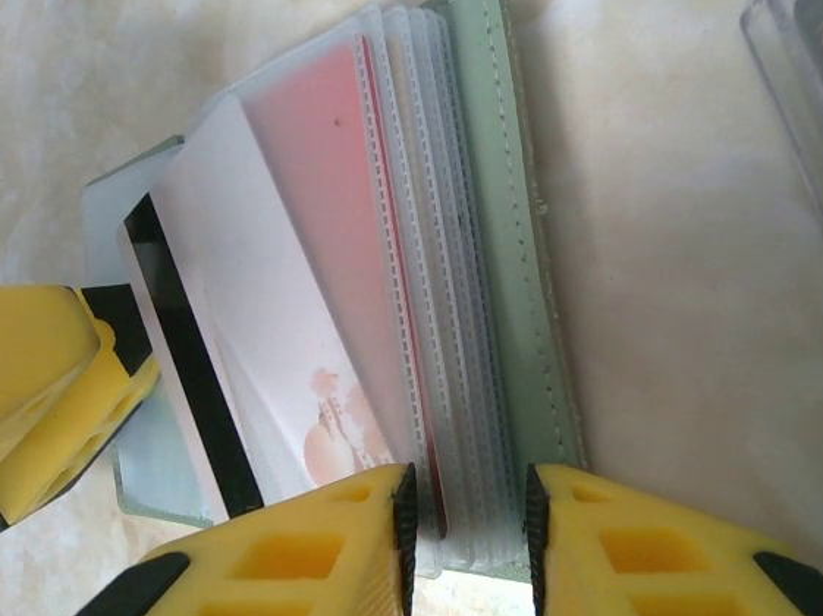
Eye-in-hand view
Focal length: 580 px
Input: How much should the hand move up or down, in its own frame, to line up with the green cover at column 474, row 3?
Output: up: 71 mm
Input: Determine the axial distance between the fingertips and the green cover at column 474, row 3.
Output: 36 mm
